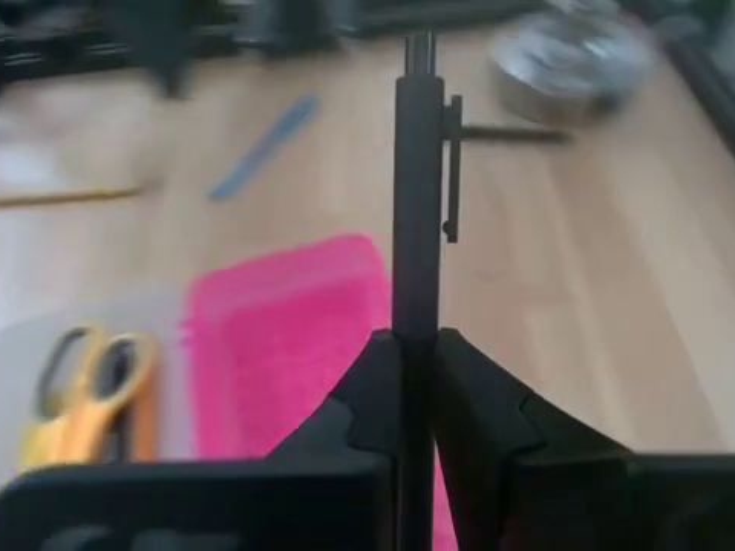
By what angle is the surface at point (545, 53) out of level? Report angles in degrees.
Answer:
About 17 degrees
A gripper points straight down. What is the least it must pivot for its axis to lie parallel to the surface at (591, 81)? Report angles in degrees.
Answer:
About 72 degrees
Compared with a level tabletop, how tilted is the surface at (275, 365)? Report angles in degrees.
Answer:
About 0 degrees
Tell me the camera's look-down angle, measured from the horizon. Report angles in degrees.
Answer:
About 55 degrees
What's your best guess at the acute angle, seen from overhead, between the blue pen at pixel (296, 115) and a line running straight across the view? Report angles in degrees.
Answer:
About 60 degrees
